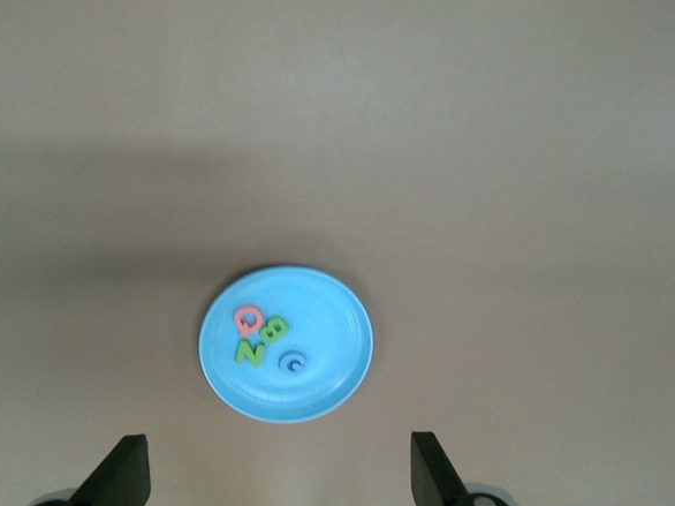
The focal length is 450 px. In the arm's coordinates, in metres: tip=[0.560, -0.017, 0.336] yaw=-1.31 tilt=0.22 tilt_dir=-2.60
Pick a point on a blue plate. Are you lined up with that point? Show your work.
Blue plate: pixel (331, 311)
Where the gripper would land: (277, 233)
Error right in the picture ≈ 0.059 m
Error up in the picture ≈ -0.092 m
Picture right, in the arm's axes = (cos(yaw), sin(yaw)) = (cos(-1.31), sin(-1.31)) = (0.258, -0.966)
Picture up, in the arm's axes = (-sin(yaw), cos(yaw)) = (0.966, 0.258)
Move = error right · picture right + error up · picture up = 0.059 · (0.258, -0.966) + (-0.092) · (0.966, 0.258) = (-0.074, -0.081) m
Goal = tip + move = (0.560, -0.017) + (-0.074, -0.081) = (0.486, -0.098) m
Distance to move = √((-0.074)² + (-0.081)²) = 0.110 m
Lined up (within 0.02 m)? 0.110 ≥ 0.02, so no
